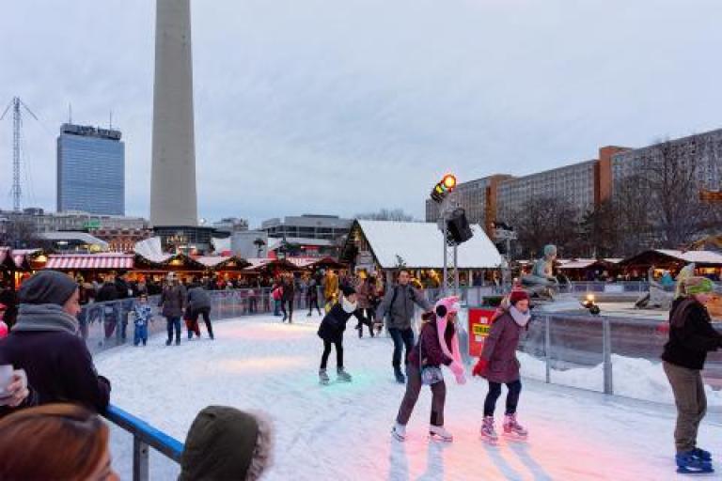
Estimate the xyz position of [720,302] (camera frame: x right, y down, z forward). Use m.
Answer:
(8.02, 1.37, 13.98)

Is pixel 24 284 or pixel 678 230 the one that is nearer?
pixel 24 284

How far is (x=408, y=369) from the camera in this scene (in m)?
6.40

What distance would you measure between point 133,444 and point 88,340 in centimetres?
1012

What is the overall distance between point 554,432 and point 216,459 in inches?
226

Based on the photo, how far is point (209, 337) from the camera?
16.3m

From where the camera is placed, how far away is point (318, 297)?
2464 centimetres

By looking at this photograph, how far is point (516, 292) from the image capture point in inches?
251

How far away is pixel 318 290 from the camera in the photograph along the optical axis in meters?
25.2

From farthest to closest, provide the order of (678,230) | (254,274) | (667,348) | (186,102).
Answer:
1. (186,102)
2. (678,230)
3. (254,274)
4. (667,348)

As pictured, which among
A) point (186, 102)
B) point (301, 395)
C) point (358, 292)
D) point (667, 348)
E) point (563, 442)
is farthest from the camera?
point (186, 102)

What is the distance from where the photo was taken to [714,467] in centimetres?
541

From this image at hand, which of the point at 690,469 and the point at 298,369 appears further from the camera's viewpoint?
the point at 298,369

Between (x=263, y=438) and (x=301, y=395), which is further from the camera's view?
(x=301, y=395)

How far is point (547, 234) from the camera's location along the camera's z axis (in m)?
67.4

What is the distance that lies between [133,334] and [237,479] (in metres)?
14.8

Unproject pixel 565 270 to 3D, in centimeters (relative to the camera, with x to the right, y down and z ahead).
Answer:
(1469, 213, 4503)

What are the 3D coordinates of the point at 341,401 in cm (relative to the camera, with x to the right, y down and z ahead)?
(-26, 213, 830)

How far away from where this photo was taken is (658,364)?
26.9 feet

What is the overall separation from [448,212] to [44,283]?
9292 millimetres

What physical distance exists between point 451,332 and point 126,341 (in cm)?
1123

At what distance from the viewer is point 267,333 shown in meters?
17.1

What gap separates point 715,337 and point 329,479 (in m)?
3.28
